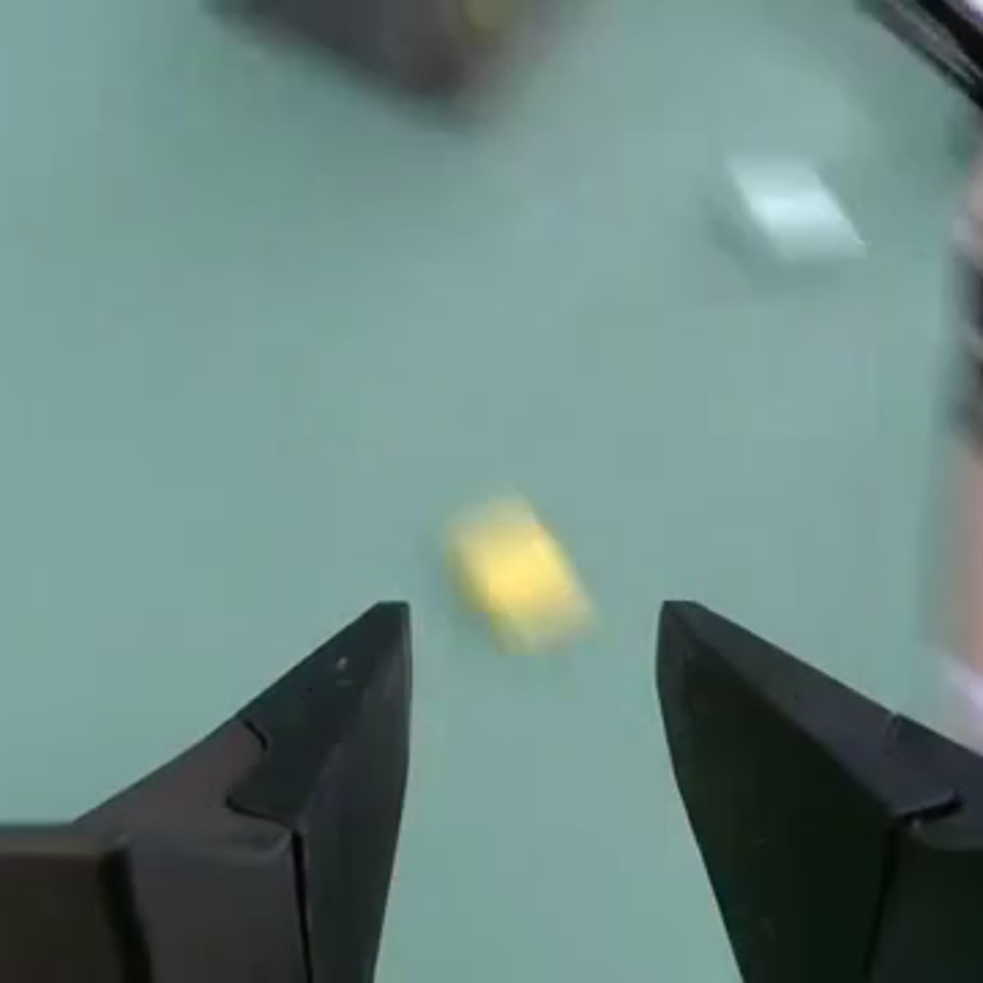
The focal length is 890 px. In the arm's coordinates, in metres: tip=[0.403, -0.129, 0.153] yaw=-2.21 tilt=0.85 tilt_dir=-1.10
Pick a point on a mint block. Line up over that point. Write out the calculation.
Mint block: pixel (779, 203)
Going straight down, the gripper lands at: (231, 767)
Offset right in the image ≈ 0.222 m
Offset up in the image ≈ 0.256 m
Image right, in the arm's axes = (cos(yaw), sin(yaw)) = (cos(-2.21), sin(-2.21)) = (-0.597, -0.803)
Image up, in the arm's axes = (-sin(yaw), cos(yaw)) = (0.803, -0.597)
Move = offset right * image right + offset up * image up = 0.222 * (-0.597, -0.803) + 0.256 * (0.803, -0.597) = (0.073, -0.331) m
Goal = tip + move = (0.403, -0.129) + (0.073, -0.331) = (0.476, -0.460) m
Length of the move = sqrt(0.073^2 + (-0.331)^2) = 0.339 m
Lined up before moving (within 0.02 m)? 0.339 >= 0.02, so no
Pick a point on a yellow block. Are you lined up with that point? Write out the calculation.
Yellow block: pixel (514, 577)
Going straight down, the gripper lands at: (231, 767)
Offset right in the image ≈ 0.075 m
Offset up in the image ≈ 0.056 m
Image right, in the arm's axes = (cos(yaw), sin(yaw)) = (cos(-2.21), sin(-2.21)) = (-0.597, -0.803)
Image up, in the arm's axes = (-sin(yaw), cos(yaw)) = (0.803, -0.597)
Move = offset right * image right + offset up * image up = 0.075 * (-0.597, -0.803) + 0.056 * (0.803, -0.597) = (0.000, -0.094) m
Goal = tip + move = (0.403, -0.129) + (0.000, -0.094) = (0.403, -0.223) m
Length of the move = sqrt(0.000^2 + (-0.094)^2) = 0.094 m
Lined up (within 0.02 m)? 0.094 >= 0.02, so no
